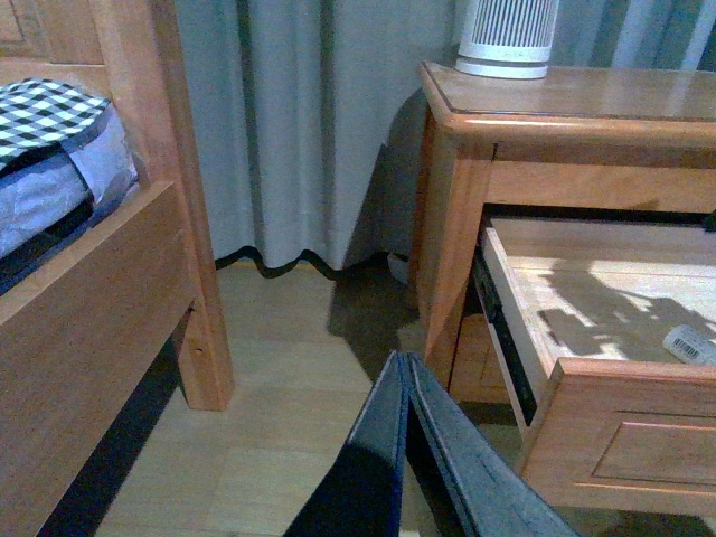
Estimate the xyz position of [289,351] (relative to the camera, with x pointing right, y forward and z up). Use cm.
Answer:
(-12.3, 80.7, -13.9)

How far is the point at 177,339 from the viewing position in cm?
60.9

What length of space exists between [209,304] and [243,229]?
0.45 m

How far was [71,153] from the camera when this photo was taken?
0.35m

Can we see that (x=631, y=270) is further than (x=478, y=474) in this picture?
Yes

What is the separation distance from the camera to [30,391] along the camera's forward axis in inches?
11.53

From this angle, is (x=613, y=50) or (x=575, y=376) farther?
(x=613, y=50)

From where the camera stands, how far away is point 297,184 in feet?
3.06

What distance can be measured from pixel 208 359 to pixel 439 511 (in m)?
0.60

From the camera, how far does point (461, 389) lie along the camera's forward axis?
1.897 feet

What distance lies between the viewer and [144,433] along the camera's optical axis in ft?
2.13

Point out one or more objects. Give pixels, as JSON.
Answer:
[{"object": "nightstand", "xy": [559, 95]}]

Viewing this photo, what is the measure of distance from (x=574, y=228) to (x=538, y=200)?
0.06 metres

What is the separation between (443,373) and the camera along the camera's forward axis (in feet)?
1.84

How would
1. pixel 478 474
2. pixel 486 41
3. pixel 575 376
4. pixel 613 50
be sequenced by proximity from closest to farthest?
pixel 478 474
pixel 575 376
pixel 486 41
pixel 613 50

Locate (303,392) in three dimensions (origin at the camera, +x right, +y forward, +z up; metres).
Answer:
(-0.088, 0.730, -0.192)

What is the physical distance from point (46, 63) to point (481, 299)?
1.569 feet

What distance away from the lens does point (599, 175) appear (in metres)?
0.44
